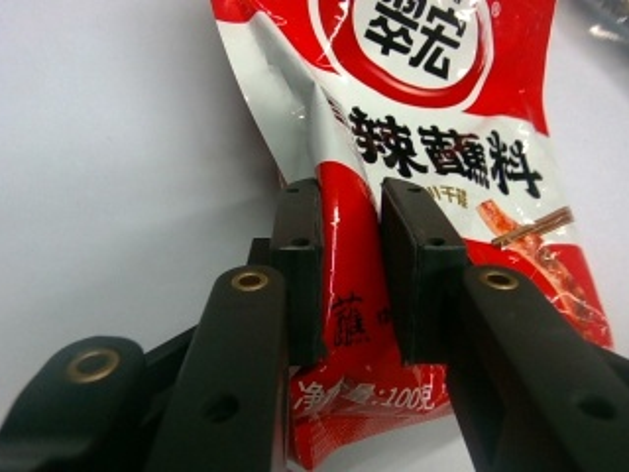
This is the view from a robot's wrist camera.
Q1. Depth-wise, the red pouch at (417,109) or the spot at pixel (403,301): which comes first?
A1. spot at pixel (403,301)

Q2. Depth-wise, the spot at pixel (126,65) or the spot at pixel (81,272): which comes first?
A2. spot at pixel (81,272)

Q3. Depth-wise, the spot at pixel (101,34) or the spot at pixel (242,333): which comes first?
A3. spot at pixel (242,333)

Q4. Depth-wise, the spot at pixel (28,290) or the spot at pixel (500,117): which comes first?
A4. spot at pixel (28,290)

Q5. What's the spatial distance between the spot at pixel (126,65) and the red pouch at (417,109)? Measure in inches.
A5. 3.9

